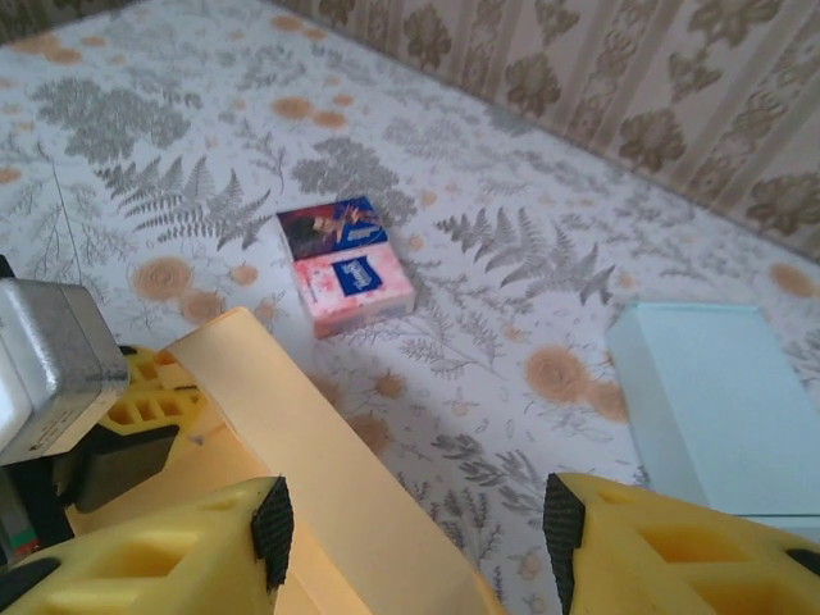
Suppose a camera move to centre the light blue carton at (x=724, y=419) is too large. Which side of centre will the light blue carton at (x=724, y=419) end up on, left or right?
left
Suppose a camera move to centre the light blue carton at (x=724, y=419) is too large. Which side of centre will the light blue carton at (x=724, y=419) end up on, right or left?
left
